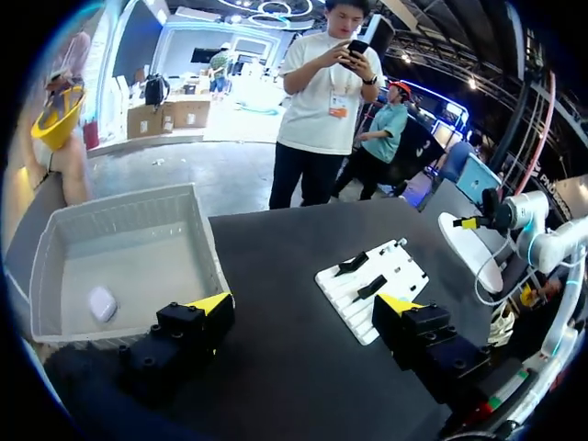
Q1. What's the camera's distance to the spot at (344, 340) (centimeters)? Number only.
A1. 25

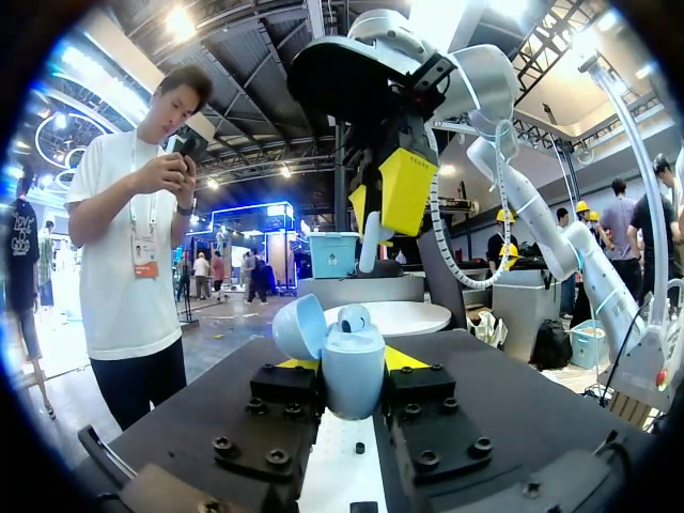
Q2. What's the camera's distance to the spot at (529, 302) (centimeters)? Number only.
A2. 145

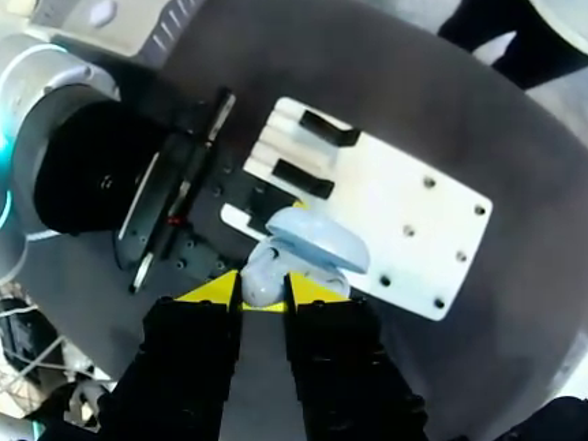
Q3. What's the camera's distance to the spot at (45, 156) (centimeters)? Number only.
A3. 8

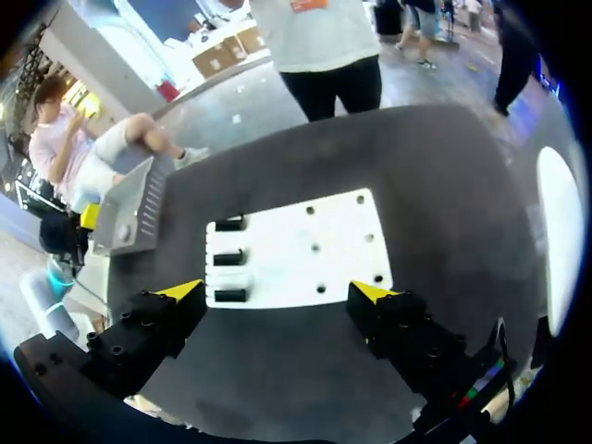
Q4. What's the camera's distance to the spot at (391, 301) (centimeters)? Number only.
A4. 8

